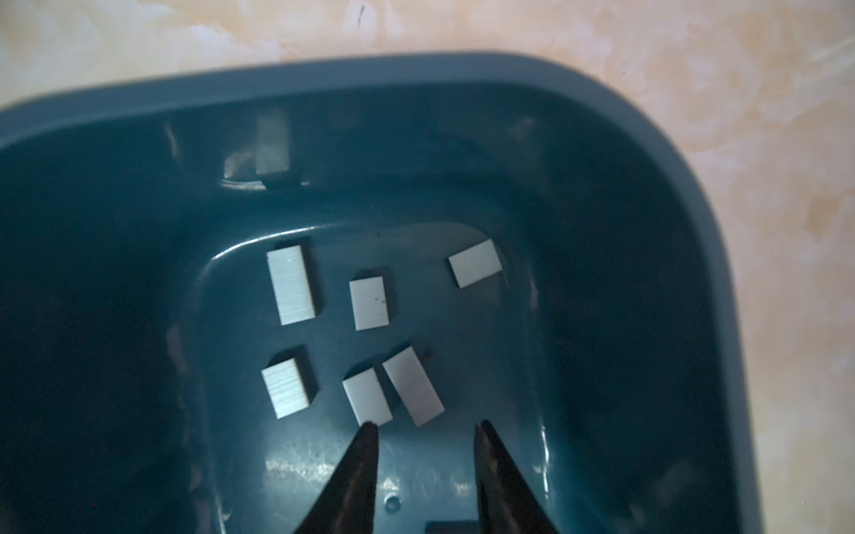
Can you estimate how wide the strip actually is?
1.3 centimeters
Roughly how long would you say the strip is?
2.0 centimeters
Which would the camera see as farther away: the dark teal tray or the strip?
The strip
